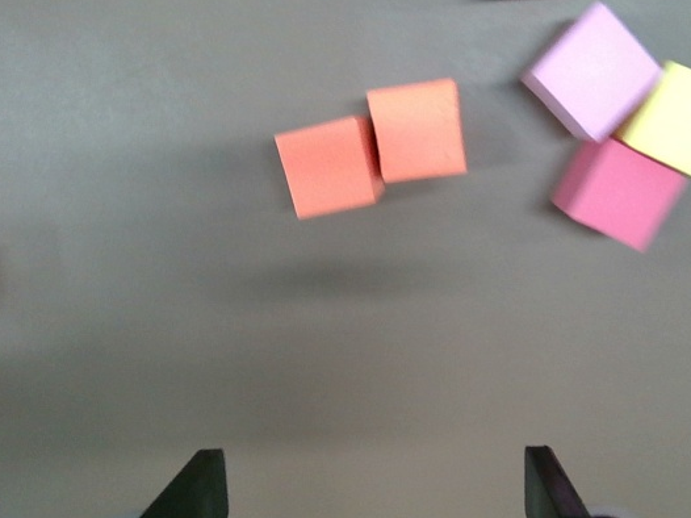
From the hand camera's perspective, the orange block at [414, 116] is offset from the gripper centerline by 14.1 centimeters up.
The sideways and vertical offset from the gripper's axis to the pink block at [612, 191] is 15.4 centimeters right and 9.1 centimeters up.
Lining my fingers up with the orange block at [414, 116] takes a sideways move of 1.5 centimeters right.
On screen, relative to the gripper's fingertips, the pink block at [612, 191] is higher.
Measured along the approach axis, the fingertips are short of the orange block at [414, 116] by 20.0 centimeters.
